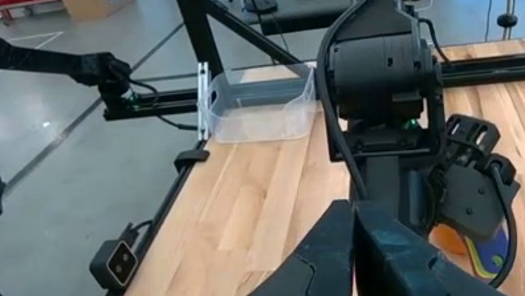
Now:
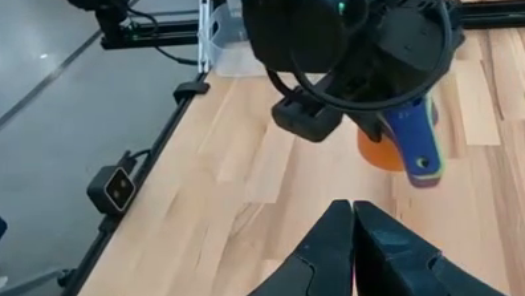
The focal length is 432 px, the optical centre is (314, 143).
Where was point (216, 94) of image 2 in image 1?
[216, 161]
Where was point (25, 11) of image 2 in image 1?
[29, 82]
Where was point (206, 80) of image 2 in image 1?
[205, 147]
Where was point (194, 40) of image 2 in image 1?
[193, 108]
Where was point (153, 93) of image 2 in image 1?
[153, 157]
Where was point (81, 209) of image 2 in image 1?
[82, 284]
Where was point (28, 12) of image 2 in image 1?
[32, 83]
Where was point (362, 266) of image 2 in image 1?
on the gripper
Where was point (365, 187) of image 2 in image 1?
hidden
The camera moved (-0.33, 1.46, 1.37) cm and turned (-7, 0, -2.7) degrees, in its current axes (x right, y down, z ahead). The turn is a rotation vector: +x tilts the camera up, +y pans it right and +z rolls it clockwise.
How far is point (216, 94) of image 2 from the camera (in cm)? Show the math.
In image 1: (216, 161)
Lens distortion: small
Without the rotation = (216, 161) rotated by (7, 0, 2.7) degrees = (216, 103)
Parallax in y = 103 - 94 = 9 px, too small to triangulate
Depth ≈ 72.2 cm
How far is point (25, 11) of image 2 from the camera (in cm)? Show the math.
In image 1: (29, 82)
Lens distortion: small
Without the rotation = (29, 82) rotated by (7, 0, 2.7) degrees = (26, 13)
Parallax in y = 13 - 11 = 2 px, too small to triangulate
Depth ≈ 368.2 cm
